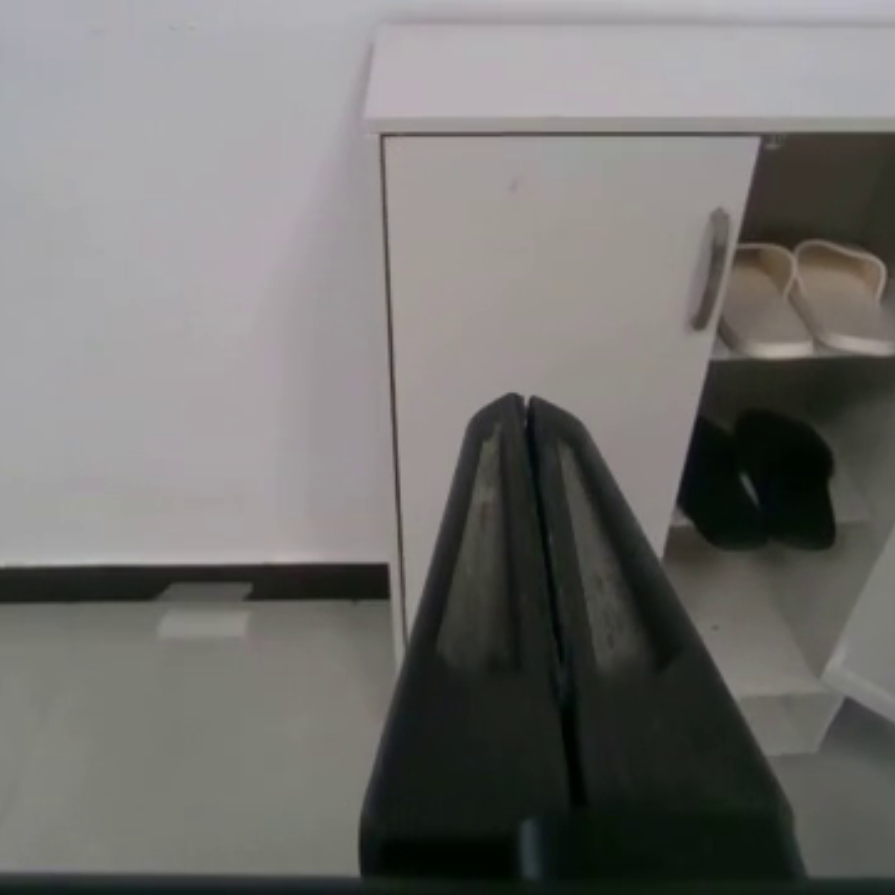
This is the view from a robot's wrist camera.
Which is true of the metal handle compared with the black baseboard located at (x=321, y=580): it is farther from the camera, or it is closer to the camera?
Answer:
Closer
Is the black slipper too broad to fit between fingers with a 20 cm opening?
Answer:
No
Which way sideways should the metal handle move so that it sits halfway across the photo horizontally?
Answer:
Left
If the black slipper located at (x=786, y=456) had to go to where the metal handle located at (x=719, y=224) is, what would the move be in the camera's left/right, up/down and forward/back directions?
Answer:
17.8 cm to the left, 14.9 cm up, 33.2 cm back
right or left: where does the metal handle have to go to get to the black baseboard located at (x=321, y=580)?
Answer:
Left
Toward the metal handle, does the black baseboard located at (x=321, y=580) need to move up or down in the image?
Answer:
Up
